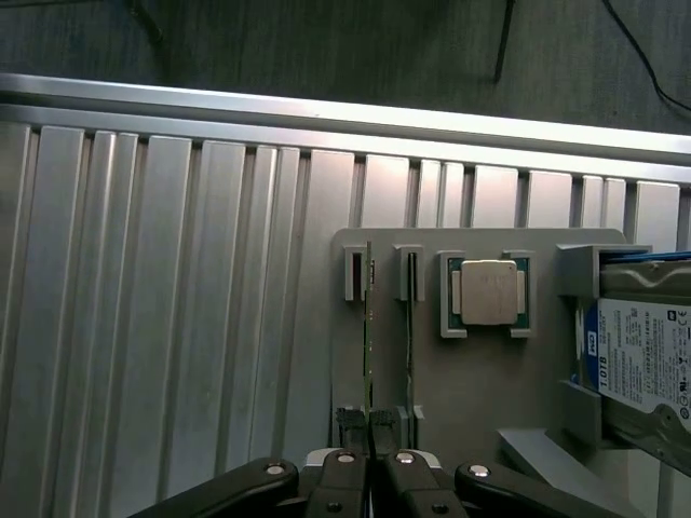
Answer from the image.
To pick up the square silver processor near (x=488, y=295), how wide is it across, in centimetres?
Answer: 3.7 cm
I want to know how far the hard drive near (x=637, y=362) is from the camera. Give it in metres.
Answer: 0.233 m
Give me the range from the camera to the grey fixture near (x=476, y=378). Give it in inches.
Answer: 11.7 in
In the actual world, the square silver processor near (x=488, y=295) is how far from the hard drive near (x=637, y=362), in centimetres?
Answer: 9.1 cm
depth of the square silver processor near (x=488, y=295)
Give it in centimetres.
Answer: 28.6 cm
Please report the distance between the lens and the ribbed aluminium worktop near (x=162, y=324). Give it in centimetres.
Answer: 30.2 cm
